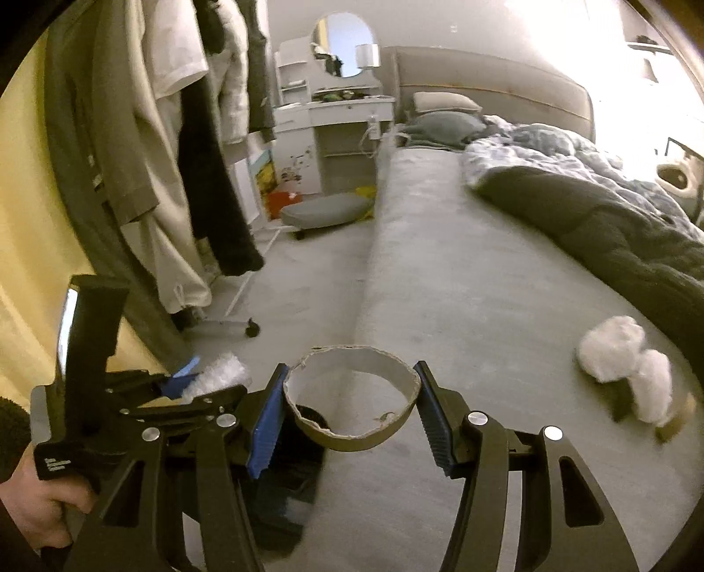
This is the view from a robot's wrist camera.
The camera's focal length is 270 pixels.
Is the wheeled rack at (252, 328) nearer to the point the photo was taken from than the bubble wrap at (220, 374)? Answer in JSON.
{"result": false}
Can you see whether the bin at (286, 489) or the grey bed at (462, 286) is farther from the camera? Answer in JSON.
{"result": "bin"}
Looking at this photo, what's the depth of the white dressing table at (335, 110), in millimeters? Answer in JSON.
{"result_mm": 1268}
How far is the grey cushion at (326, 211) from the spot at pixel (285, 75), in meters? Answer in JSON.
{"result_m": 1.069}
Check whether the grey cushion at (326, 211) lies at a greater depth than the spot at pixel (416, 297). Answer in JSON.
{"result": true}
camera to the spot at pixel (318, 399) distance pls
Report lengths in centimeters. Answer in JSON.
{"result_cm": 65.7}
